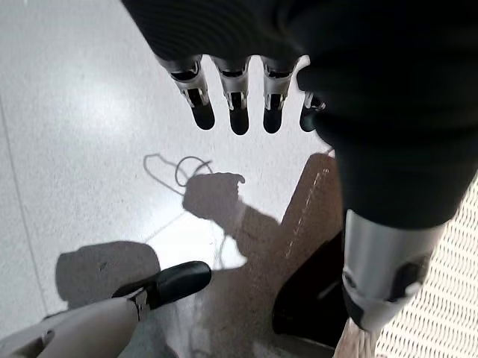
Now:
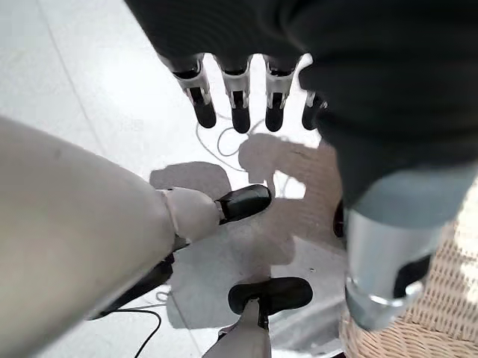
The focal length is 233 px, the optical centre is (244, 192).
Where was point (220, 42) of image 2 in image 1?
on the gripper
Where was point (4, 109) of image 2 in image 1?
out of view
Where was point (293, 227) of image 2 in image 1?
[229, 314]
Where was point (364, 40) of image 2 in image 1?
on the gripper
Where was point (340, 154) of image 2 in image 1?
on the gripper
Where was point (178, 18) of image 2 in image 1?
on the gripper
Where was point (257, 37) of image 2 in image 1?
on the gripper
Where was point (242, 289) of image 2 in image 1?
out of view
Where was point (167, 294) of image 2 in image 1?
out of view
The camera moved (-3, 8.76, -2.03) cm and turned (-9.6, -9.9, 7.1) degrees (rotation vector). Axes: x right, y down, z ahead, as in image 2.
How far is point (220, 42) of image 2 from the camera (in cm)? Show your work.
Same point in image 1: it moves with the camera, so can't triangulate
Depth ≈ 7.8 cm
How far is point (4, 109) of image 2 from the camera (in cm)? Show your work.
Same point in image 1: out of view, so can't triangulate
Depth ≈ 54.1 cm
